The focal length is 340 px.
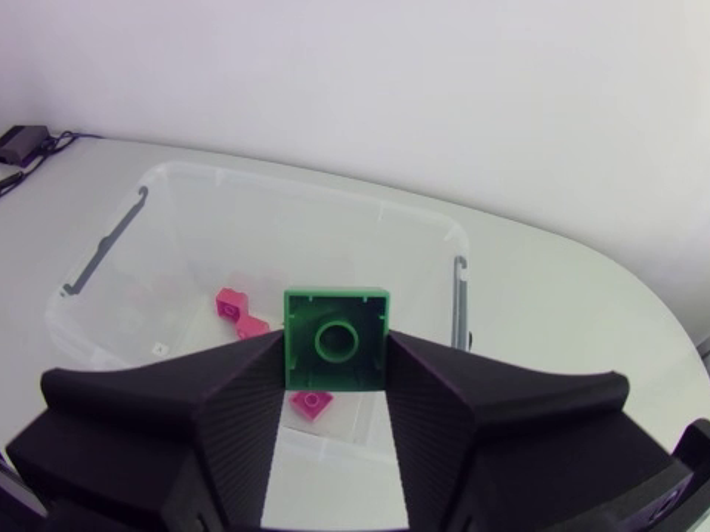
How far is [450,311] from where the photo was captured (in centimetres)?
23.2

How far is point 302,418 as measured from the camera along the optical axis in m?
0.315

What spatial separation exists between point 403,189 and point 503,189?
0.178m

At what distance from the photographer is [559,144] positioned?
43.5 centimetres

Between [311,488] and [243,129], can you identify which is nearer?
[311,488]

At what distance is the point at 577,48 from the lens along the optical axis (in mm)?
313

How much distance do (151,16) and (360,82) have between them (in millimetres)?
389

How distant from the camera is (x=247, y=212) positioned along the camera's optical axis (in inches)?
11.19

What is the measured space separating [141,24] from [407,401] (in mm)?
669

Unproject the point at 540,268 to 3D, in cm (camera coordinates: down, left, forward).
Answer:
(0.7, -30.3, 49.0)

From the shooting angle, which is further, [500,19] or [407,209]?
[500,19]

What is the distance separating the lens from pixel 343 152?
544 mm

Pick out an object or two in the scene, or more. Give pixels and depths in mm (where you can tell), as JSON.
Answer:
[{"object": "small green hard-plastic duplo brick", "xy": [337, 340], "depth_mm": 107}, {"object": "clear plastic container", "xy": [309, 191]}]

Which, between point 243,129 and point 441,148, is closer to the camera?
point 441,148

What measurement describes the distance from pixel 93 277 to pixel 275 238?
166 mm

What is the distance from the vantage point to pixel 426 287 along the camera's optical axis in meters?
0.288

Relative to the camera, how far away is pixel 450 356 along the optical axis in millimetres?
74

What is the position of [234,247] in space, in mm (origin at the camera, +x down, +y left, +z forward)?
(-18, 119, 318)
